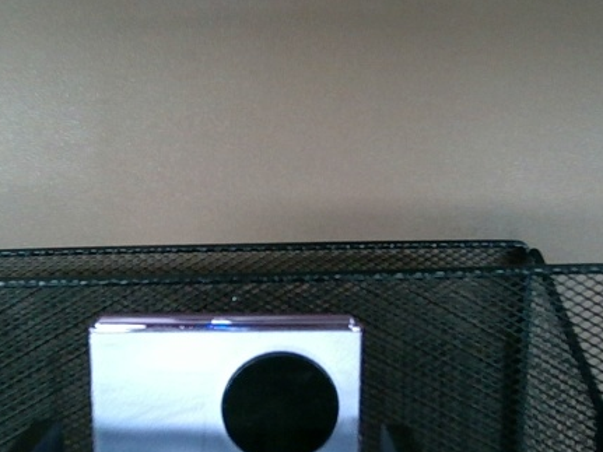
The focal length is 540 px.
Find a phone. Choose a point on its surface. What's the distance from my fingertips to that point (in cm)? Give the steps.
Where the fingertips would meet: pixel (226, 437), depth ≈ 16.4 cm
Phone: pixel (224, 442), depth ≈ 14.9 cm
Ahead = object depth - fingertip depth = 14.9 - 16.4 = -1.5 cm
Right of the fingertips ≈ 0.0 cm
Down from the fingertips ≈ -0.4 cm
Distance = √(ahead² + right² + down²) = √((-1.5)² + 0.0² + (-0.4)²) = 1.6 cm
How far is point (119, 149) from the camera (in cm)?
22.2
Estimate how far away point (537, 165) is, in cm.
22.7
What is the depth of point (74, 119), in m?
0.221
